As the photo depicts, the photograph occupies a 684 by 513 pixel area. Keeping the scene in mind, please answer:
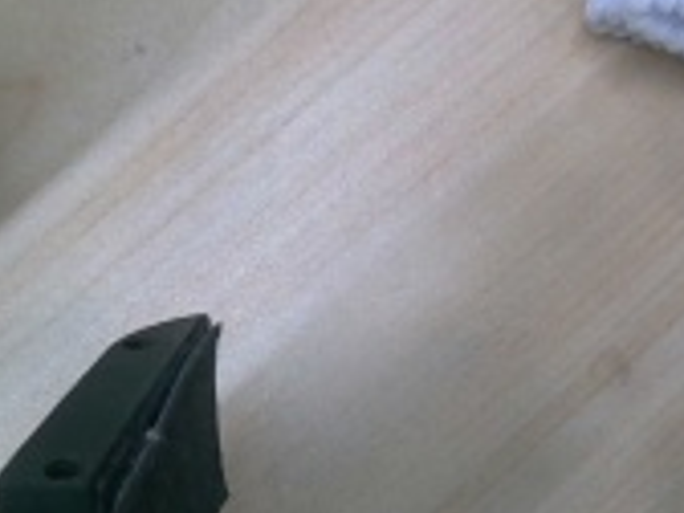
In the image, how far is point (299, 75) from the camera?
0.451 ft

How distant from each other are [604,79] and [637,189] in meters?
0.02

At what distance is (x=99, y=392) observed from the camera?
3.16 inches

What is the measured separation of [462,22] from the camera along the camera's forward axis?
0.14 metres

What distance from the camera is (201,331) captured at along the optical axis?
0.311ft

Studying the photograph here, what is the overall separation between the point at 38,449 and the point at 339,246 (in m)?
0.07

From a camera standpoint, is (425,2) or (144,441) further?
(425,2)

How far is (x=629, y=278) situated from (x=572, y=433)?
1.00 inches

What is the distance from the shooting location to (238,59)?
0.14 meters

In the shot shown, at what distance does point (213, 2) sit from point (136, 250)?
4.1 cm

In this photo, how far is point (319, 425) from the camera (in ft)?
0.40

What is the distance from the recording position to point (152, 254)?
0.13 metres

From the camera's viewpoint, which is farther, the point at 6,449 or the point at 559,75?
the point at 559,75

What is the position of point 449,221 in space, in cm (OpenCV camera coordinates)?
(1.6, -0.5, 13.2)

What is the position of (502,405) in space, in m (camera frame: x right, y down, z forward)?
(0.023, 0.021, 0.125)

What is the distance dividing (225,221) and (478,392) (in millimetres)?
44

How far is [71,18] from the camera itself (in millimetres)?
138

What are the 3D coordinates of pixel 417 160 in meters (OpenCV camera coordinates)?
(0.012, -0.014, 0.135)

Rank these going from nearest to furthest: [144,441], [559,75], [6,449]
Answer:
[144,441] < [6,449] < [559,75]

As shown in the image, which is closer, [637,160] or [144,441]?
[144,441]

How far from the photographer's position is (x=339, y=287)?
0.422 feet

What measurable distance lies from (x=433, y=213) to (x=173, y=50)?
4.6 cm

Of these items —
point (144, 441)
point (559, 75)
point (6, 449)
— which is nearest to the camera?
point (144, 441)
